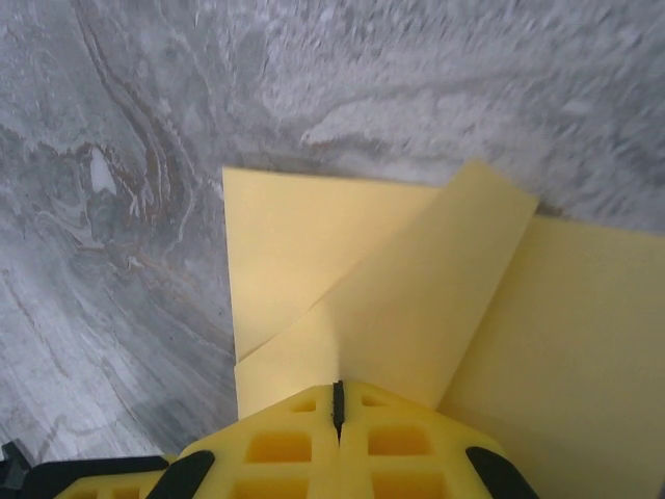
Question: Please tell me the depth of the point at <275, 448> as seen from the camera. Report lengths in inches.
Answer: 2.8 inches.

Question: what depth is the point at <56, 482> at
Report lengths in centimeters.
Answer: 11.8 centimeters.

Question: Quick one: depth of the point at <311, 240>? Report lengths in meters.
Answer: 0.091 meters.

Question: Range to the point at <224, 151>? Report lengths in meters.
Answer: 0.106 meters.

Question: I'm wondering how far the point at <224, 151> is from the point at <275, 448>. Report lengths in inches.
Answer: 2.8 inches.

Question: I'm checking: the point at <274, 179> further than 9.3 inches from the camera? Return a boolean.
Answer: False

